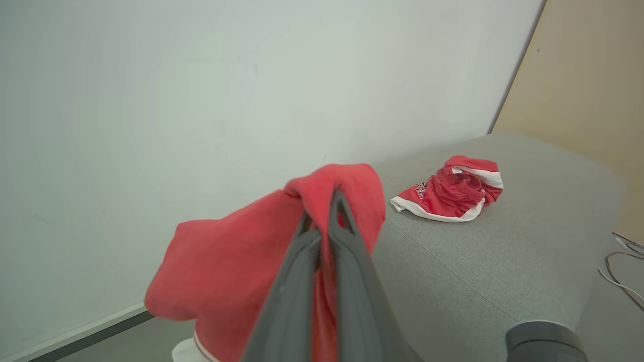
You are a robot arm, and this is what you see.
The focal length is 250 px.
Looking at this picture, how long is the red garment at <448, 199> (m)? 0.214 meters end to end.
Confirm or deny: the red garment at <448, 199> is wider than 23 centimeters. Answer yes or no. No.
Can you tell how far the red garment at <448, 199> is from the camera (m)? The depth is 0.555 meters.
